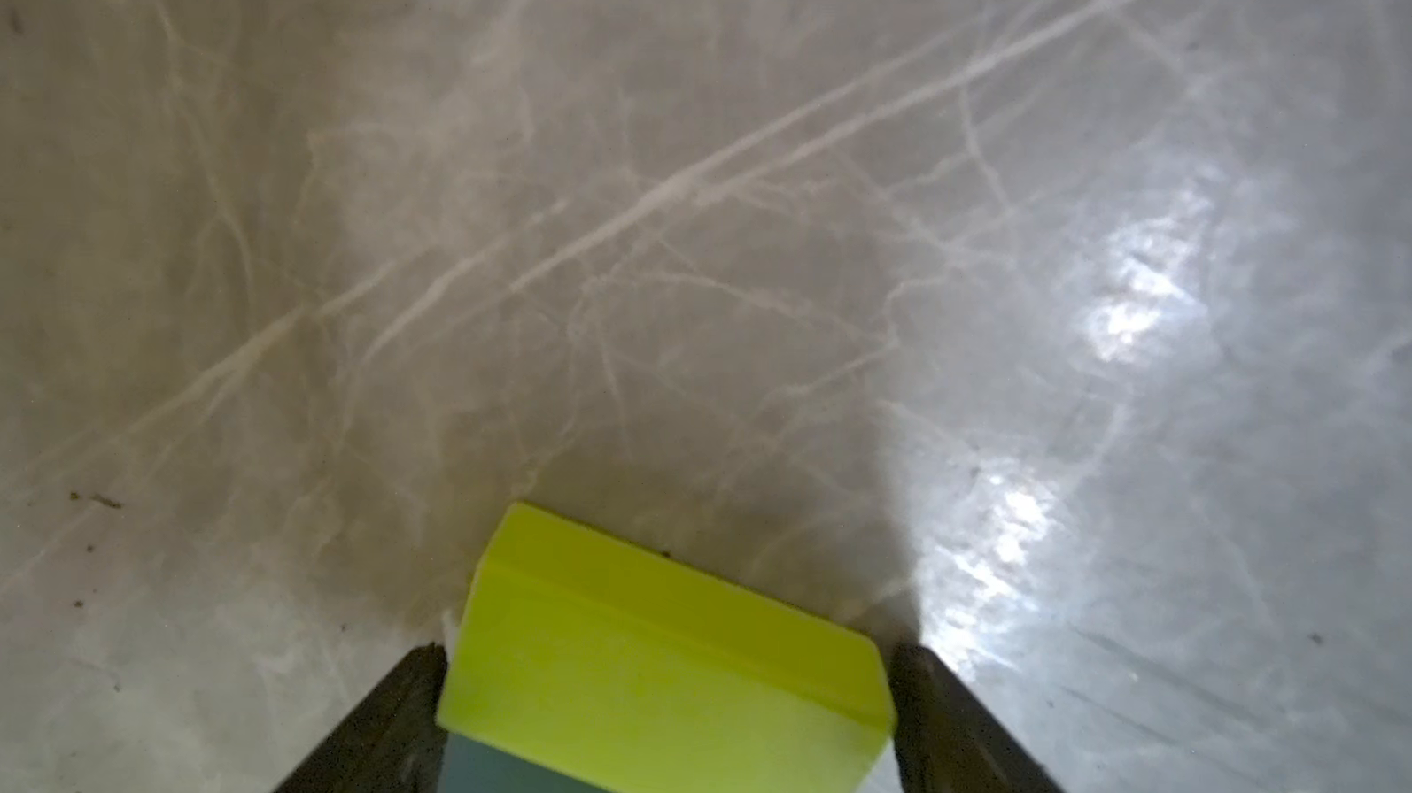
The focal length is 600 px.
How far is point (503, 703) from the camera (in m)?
0.09
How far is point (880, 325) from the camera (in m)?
0.08
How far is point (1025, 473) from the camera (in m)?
0.09
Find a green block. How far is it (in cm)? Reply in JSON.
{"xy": [634, 673], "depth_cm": 8.3}
